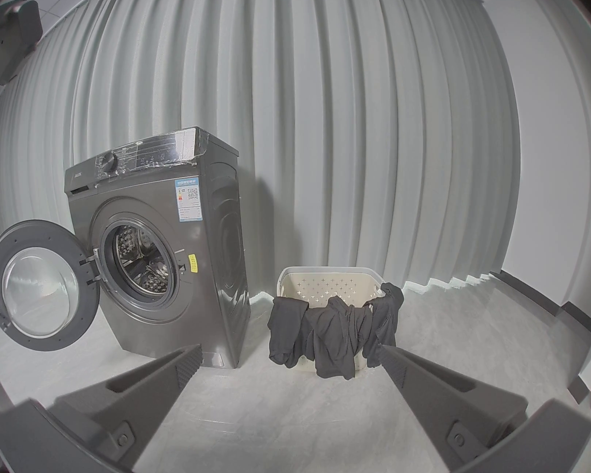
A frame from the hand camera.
Taking depth into account, the surface at (185,274) and the surface at (258,81) are 101.5 centimetres apart.
From the camera's viewpoint, the farther of the surface at (439,223) and the surface at (162,102) is the surface at (439,223).
Taking depth into account, the surface at (332,350) and the surface at (162,102) are 141.0 centimetres apart.
Seen from the camera, the surface at (148,175) lies at a depth of 41.9 centimetres.
Ranking the surface at (258,81) and the surface at (332,350) by depth, the farther comes out as the surface at (258,81).
